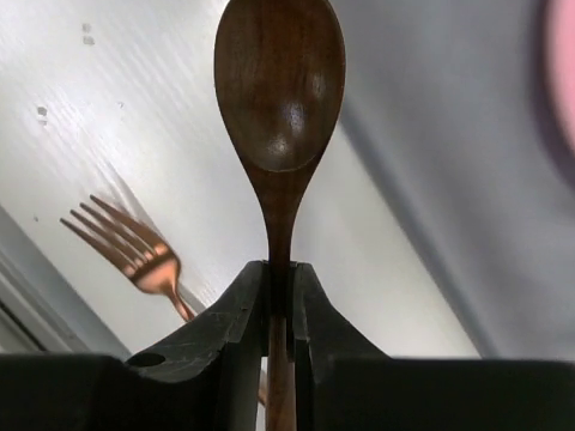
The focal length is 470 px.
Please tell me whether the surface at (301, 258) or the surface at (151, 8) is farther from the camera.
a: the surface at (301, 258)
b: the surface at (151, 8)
a: the surface at (301, 258)
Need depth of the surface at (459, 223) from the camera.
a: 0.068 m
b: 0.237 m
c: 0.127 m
b: 0.237 m
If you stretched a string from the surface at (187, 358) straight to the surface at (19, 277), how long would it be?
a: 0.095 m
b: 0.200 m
b: 0.200 m
